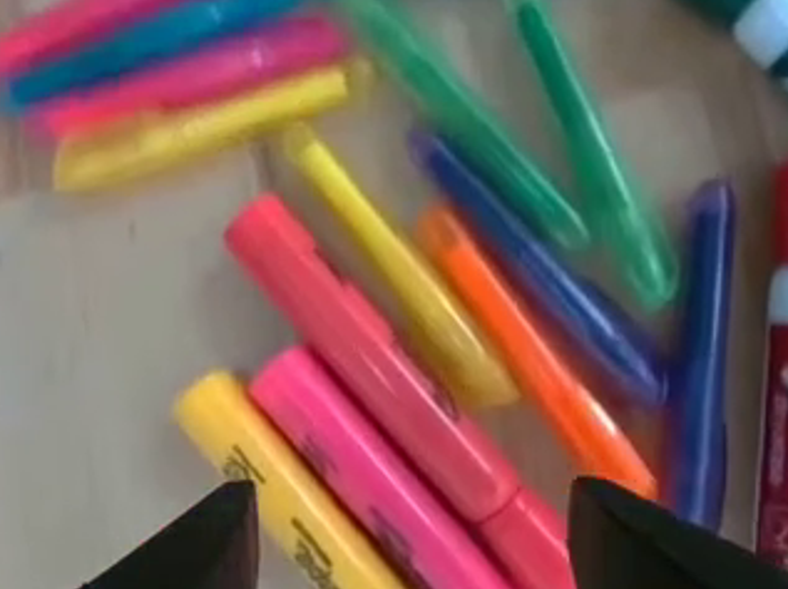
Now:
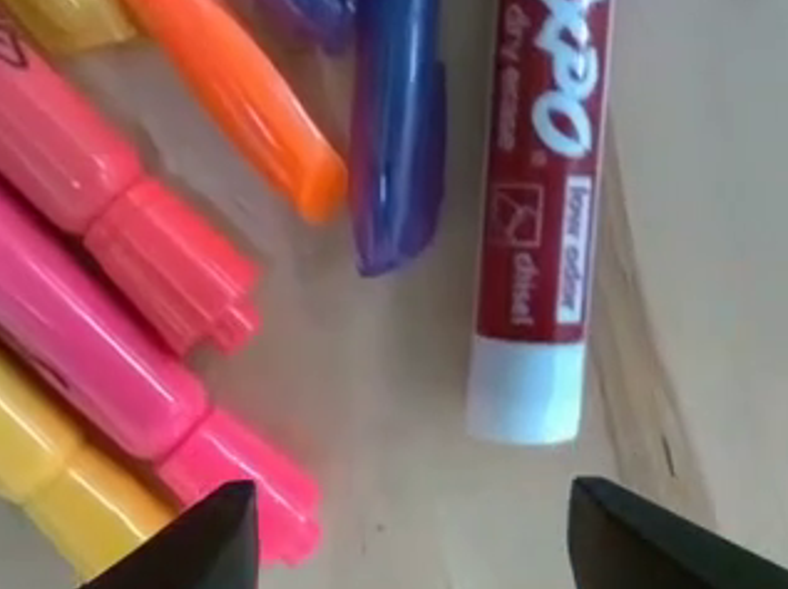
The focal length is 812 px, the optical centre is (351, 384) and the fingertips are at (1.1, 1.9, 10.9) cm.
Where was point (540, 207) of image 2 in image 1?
out of view
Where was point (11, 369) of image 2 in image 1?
out of view
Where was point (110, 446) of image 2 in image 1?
out of view
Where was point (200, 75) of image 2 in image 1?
[561, 423]
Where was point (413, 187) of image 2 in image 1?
[707, 503]
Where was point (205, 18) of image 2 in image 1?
[565, 386]
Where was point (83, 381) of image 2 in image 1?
out of view
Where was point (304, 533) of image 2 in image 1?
out of view
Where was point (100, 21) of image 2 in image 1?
[500, 388]
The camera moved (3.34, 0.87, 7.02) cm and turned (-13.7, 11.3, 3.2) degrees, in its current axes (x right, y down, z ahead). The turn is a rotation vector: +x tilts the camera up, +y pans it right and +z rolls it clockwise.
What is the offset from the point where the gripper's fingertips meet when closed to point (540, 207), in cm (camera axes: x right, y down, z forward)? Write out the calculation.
Same point in image 1: out of view, so can't triangulate
Depth ~ 12.0 cm
Right of the camera = (x - centre x) * depth / focal length = (540 - 351) * 12.0 / 812 = 2.8 cm
Down from the camera = (y - centre y) * depth / focal length = (207 - 384) * 12.0 / 812 = -2.6 cm
Offset = (right, down, depth) - fingertips = (2.8, -2.6, 12.0) - (1.1, 1.9, 10.9) = (1.7, -4.5, 1.1) cm
Is that point where the fingertips would close? no
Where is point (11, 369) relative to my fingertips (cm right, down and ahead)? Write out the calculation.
Same point in image 1: out of view, so can't triangulate
Depth ~ 12.6 cm
Right of the camera = (x - centre x) * depth / focal length = (11 - 351) * 12.6 / 812 = -5.3 cm
Down from the camera = (y - centre y) * depth / focal length = (369 - 384) * 12.6 / 812 = -0.2 cm
Offset = (right, down, depth) - fingertips = (-5.3, -0.2, 12.6) - (1.1, 1.9, 10.9) = (-6.4, -2.1, 1.7) cm
Is that point where the fingertips would close? no
